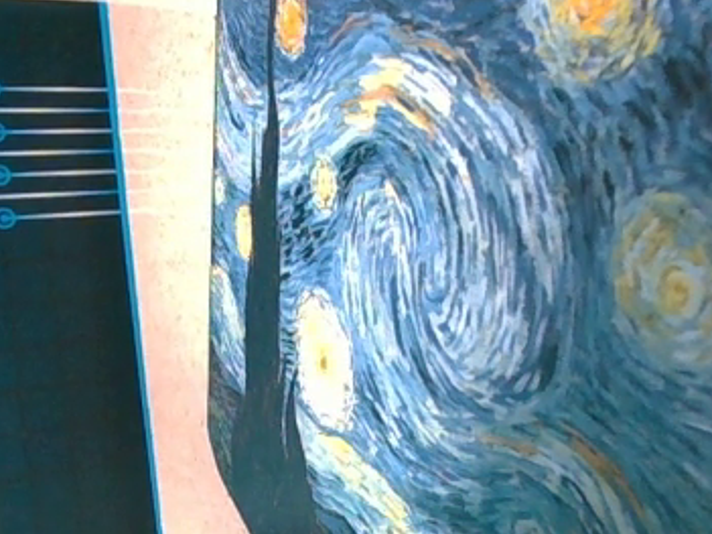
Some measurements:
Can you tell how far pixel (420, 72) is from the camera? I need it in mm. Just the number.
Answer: 98
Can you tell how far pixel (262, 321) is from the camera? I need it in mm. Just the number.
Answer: 148
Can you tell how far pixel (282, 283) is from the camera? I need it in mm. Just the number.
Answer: 138
